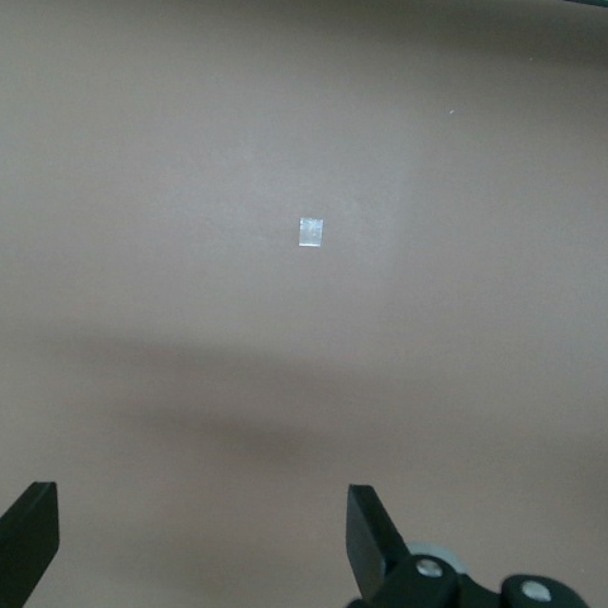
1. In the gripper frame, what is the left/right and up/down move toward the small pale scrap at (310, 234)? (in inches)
Right 3.7 in / up 4.3 in
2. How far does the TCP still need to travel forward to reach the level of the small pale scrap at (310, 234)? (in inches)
15.0 in
